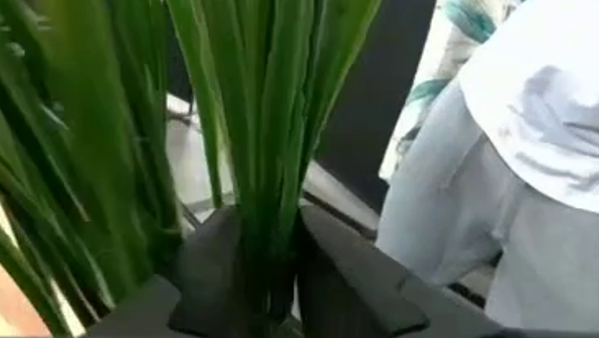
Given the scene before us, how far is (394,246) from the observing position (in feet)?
3.06

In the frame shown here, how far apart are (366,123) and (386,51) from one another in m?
0.32

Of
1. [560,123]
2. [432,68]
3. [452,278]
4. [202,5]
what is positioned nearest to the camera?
[202,5]

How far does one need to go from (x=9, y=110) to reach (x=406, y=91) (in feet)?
6.93

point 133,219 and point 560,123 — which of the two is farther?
point 560,123

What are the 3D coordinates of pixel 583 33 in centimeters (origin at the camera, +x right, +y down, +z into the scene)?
(33.5, -16.3, 67.5)

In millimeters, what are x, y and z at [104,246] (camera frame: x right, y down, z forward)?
(-39, 16, 103)

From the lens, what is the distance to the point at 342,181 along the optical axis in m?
2.51

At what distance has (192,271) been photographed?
73 millimetres

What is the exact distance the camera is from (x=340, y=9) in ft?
0.30

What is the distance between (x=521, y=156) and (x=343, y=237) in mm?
715

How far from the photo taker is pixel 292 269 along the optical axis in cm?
10.2

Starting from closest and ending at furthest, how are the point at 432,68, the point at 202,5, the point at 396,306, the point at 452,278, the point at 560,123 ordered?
the point at 396,306
the point at 202,5
the point at 560,123
the point at 452,278
the point at 432,68

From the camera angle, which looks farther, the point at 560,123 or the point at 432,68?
the point at 432,68

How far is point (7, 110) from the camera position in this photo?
0.09 metres

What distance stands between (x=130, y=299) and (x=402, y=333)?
32 millimetres

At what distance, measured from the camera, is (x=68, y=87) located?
0.291 ft

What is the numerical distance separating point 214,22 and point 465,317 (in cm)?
5.9

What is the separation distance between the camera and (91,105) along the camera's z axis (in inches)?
3.60

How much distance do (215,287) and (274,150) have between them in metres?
0.03

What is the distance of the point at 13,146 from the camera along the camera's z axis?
89 mm

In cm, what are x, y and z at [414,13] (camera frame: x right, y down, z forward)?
(42.3, -58.4, 204.3)

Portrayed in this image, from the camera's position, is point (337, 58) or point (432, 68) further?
point (432, 68)
